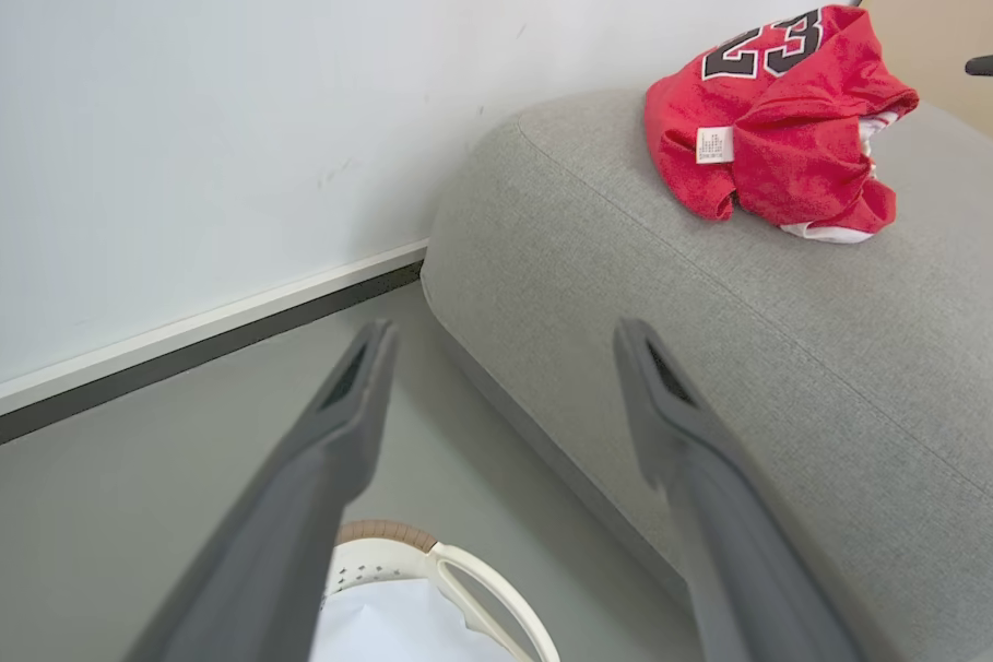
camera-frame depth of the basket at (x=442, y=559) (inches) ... 14
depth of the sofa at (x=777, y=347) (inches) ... 14
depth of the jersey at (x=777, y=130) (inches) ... 15
